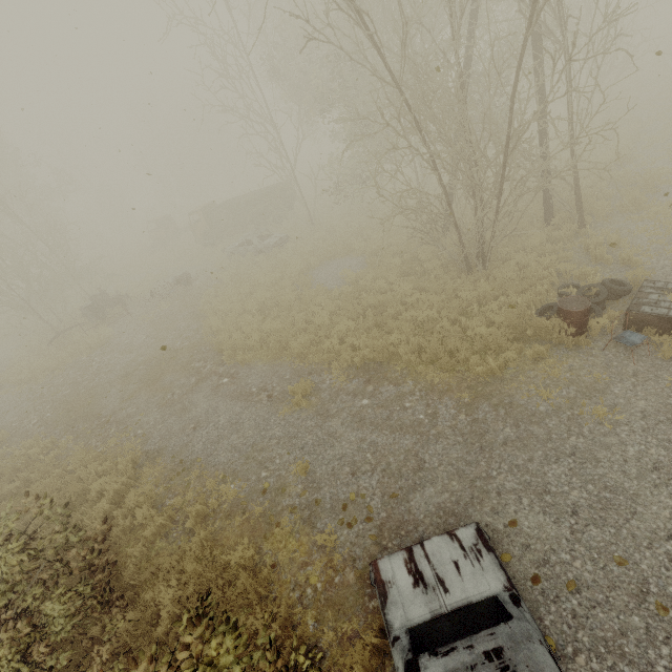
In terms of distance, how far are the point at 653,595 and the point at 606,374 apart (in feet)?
12.3

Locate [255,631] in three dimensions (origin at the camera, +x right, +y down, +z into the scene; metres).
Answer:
(-1.10, 4.03, 4.59)

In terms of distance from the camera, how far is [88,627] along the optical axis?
585 centimetres

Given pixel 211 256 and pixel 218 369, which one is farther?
pixel 211 256

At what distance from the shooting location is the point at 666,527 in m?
4.40

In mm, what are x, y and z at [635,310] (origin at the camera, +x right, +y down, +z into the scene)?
(6123, -525, 6863)

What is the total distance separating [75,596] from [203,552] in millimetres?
1859

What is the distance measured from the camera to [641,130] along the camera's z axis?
17.0 metres

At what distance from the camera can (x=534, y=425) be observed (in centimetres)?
610

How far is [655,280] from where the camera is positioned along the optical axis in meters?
7.37

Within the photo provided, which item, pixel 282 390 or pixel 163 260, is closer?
pixel 282 390

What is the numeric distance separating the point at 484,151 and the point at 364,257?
7.12m

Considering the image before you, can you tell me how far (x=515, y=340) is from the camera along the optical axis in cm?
814

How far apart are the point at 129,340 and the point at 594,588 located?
58.6ft

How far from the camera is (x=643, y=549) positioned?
14.1ft

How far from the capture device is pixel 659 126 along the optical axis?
16.7 m

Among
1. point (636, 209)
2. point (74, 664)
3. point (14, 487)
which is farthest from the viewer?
point (636, 209)

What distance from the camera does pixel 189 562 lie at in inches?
225

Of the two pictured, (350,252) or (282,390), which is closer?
(282,390)

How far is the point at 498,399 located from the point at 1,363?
25.6 meters

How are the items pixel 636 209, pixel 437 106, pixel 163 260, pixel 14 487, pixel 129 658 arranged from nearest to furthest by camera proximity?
pixel 129 658, pixel 437 106, pixel 14 487, pixel 636 209, pixel 163 260

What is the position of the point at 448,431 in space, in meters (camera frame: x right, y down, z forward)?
(2.28, 1.92, 6.77)
